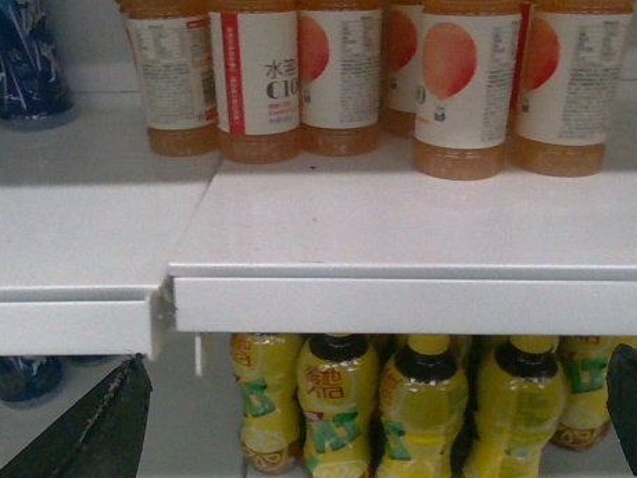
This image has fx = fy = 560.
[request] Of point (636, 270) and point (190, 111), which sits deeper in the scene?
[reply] point (190, 111)
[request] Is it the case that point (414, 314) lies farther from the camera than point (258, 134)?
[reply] no
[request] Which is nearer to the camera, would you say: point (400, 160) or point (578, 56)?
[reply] point (578, 56)
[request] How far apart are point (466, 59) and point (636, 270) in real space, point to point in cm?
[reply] 15.9 centimetres
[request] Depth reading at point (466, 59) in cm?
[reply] 34.6 centimetres
